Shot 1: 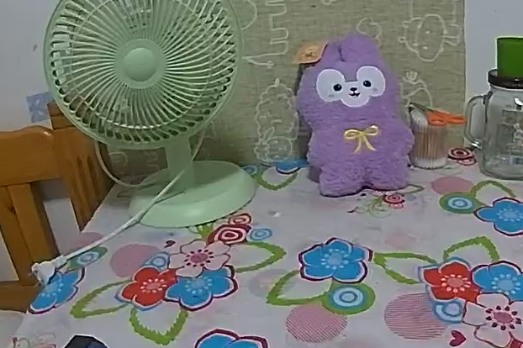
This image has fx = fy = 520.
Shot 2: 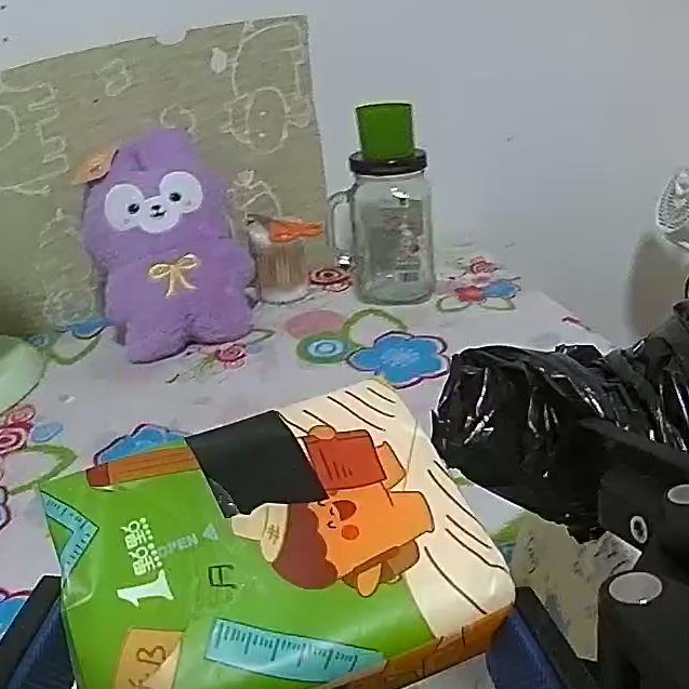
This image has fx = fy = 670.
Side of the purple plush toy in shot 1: right.
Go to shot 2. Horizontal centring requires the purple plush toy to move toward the right.
